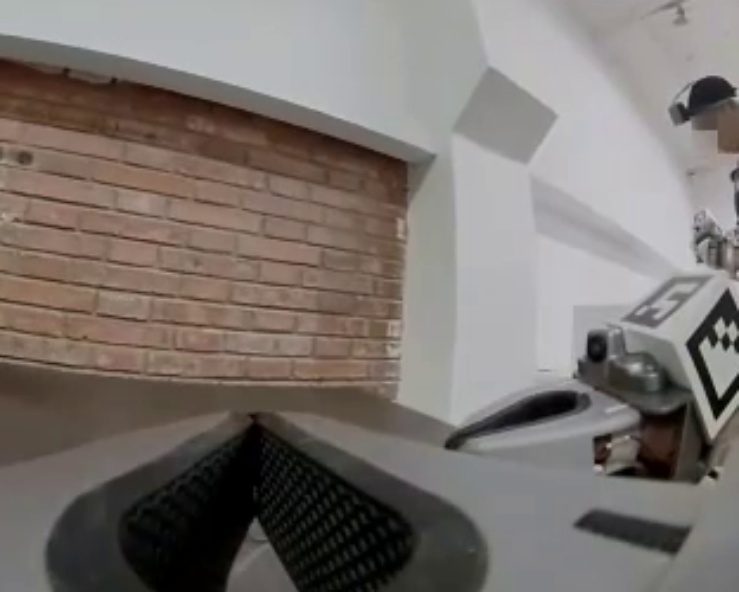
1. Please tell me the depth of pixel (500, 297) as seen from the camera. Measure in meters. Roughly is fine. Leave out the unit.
1.12
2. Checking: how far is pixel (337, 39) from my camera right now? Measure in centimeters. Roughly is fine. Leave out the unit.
85
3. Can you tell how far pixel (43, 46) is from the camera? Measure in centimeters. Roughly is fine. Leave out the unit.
41
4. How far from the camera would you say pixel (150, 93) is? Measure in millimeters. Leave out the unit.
658
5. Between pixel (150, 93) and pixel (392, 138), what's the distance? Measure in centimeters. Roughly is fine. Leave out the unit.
67
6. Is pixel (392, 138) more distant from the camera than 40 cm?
yes
